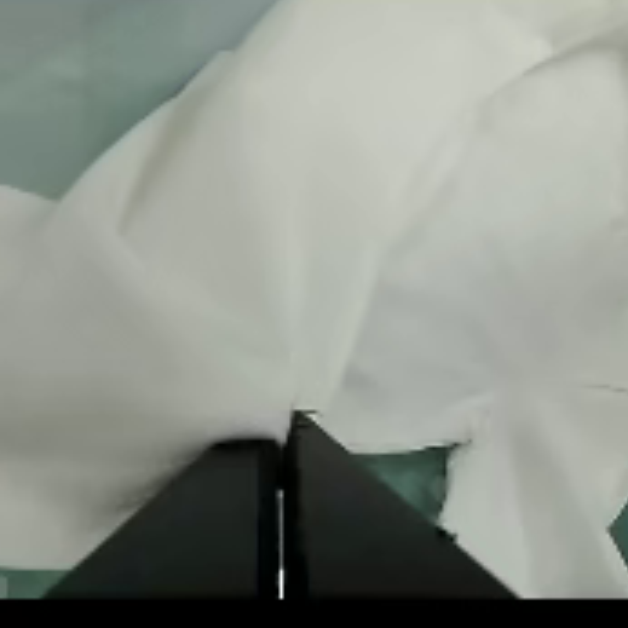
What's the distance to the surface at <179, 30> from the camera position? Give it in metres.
0.306 m.
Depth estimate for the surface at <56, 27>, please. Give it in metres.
0.275 m.
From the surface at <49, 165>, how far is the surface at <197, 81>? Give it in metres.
0.063 m.
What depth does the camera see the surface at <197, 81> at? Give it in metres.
0.307 m.
